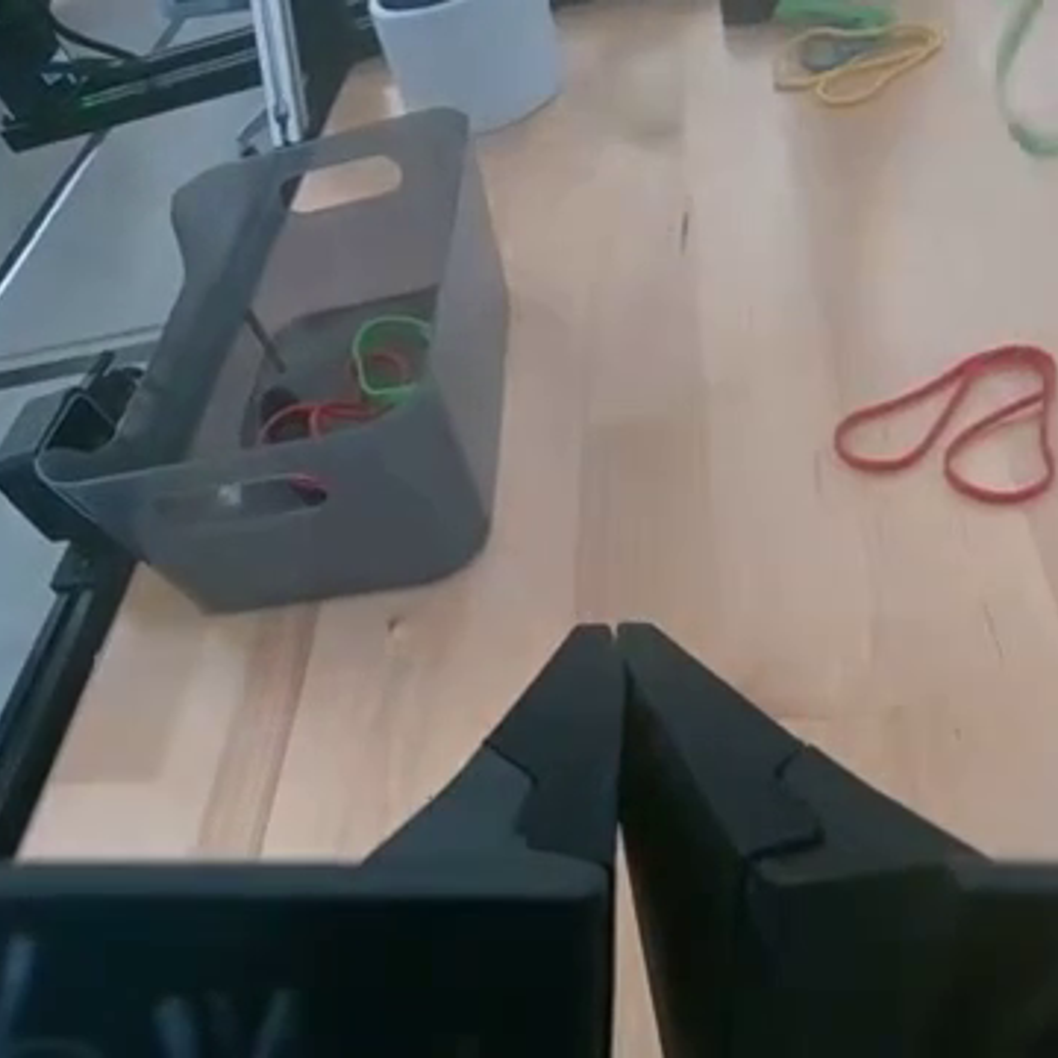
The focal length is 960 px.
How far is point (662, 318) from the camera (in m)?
0.395
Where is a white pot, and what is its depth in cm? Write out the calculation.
Location: (471, 48)
Edges: (392, 66), (559, 66)
Size in the image = 559 - 392 = 167 px
Real size: about 9.5 cm
Distance = focal length * real size / size in the image = 960 * 9.5 / 167 = 54.6 cm
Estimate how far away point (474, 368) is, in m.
0.340
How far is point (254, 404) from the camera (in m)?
0.430
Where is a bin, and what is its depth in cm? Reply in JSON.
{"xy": [280, 504], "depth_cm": 30.2}
